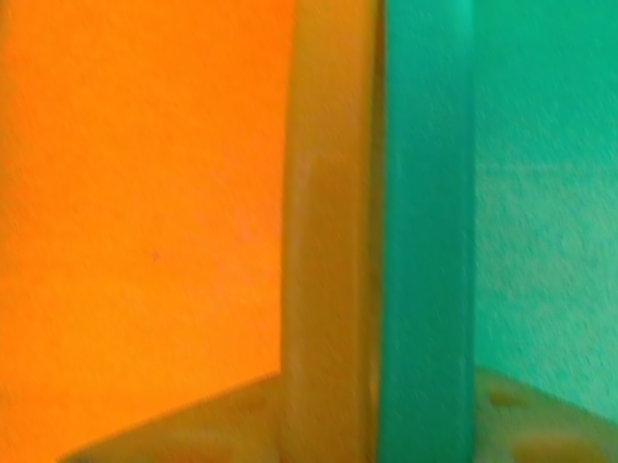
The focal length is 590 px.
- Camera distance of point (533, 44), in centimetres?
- Measured from the camera, point (533, 44) is 13 centimeters away.
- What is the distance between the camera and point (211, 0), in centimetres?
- By my estimate, point (211, 0) is 15 centimeters from the camera.
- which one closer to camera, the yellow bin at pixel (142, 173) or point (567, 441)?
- In this photo, of the yellow bin at pixel (142, 173) and point (567, 441), the one closer to the camera is point (567, 441).
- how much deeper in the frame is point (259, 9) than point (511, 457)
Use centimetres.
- Compared with point (511, 457), point (259, 9) is farther from the lens by 8 centimeters.
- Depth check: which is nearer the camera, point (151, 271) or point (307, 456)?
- In the depth comparison of point (151, 271) and point (307, 456), the closer one is point (307, 456).
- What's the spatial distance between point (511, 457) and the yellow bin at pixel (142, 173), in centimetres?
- Between point (511, 457) and the yellow bin at pixel (142, 173), the distance is 11 centimeters.
